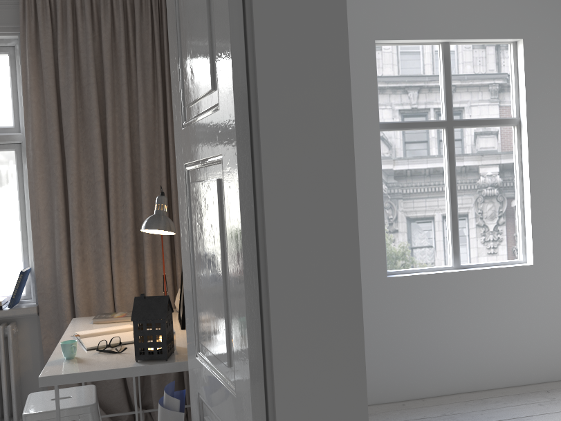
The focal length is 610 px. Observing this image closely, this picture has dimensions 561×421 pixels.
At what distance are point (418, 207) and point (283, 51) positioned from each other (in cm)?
637

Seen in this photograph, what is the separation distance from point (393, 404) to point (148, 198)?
201 centimetres

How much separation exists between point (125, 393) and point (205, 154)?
2.23m

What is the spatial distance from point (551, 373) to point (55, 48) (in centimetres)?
377

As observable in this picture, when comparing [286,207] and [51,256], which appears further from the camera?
[51,256]

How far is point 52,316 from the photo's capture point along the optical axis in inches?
134

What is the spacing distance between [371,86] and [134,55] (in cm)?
146

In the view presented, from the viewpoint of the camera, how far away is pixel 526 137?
4.13 meters

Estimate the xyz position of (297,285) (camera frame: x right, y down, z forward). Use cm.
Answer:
(4, 17, 143)

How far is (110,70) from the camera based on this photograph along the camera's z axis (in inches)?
134

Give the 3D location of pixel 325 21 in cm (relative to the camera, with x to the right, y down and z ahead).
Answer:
(10, -44, 143)

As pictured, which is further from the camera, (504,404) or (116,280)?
(504,404)

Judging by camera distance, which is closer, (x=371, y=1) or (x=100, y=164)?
(x=100, y=164)

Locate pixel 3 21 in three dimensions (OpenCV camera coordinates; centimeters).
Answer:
(-154, -105, 337)

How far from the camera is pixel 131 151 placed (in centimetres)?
349

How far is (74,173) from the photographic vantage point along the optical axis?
333cm

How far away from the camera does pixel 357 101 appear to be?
12.6ft

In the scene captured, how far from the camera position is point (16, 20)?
338 centimetres

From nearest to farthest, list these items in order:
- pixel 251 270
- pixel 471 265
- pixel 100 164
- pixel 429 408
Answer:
pixel 251 270 → pixel 100 164 → pixel 429 408 → pixel 471 265

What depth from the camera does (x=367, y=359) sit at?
3909 millimetres

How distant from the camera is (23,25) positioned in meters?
3.33

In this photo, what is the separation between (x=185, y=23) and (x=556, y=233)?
3.29 m

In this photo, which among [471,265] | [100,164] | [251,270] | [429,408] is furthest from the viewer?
[471,265]
